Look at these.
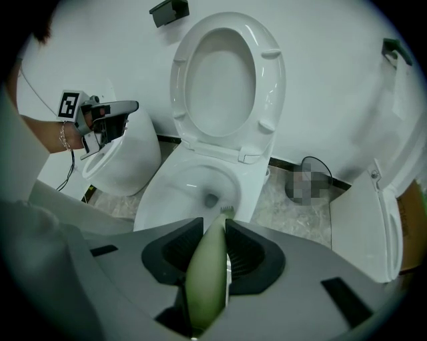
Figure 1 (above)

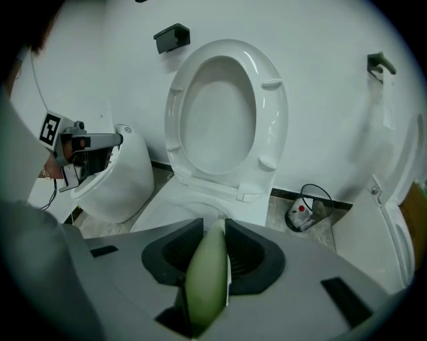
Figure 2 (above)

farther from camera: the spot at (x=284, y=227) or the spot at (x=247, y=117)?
the spot at (x=284, y=227)
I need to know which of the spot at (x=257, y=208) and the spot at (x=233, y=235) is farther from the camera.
the spot at (x=257, y=208)
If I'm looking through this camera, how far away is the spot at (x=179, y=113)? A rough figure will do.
26 cm
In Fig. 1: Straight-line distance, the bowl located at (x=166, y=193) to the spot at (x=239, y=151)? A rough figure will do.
31 cm
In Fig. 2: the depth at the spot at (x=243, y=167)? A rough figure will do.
25 cm
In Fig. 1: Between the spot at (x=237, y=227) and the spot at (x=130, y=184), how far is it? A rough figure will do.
84 cm
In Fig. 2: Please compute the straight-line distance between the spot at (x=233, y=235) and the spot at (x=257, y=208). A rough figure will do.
24 cm
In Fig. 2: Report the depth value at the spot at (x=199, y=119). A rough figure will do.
29 cm
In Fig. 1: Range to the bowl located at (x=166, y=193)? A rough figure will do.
35 cm
